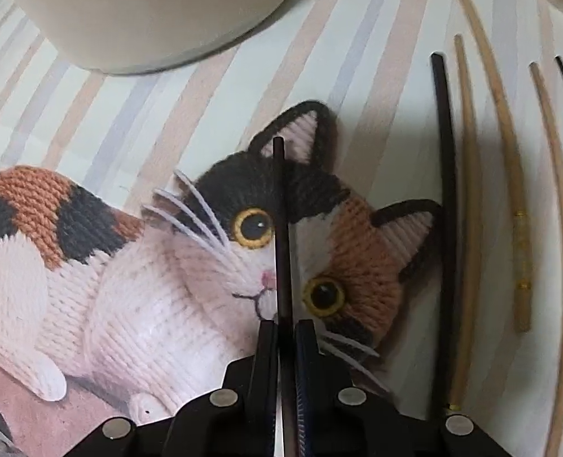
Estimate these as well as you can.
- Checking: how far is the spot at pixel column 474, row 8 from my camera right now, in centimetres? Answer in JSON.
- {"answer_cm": 15.8}
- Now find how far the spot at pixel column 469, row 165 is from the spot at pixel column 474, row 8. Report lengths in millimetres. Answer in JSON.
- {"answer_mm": 116}
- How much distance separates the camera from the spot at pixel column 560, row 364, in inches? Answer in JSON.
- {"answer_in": 4.7}
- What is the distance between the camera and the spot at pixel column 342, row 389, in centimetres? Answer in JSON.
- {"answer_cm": 7.6}
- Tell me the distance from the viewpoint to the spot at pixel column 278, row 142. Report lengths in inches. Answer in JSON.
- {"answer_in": 5.7}
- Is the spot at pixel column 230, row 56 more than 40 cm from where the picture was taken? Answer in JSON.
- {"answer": false}
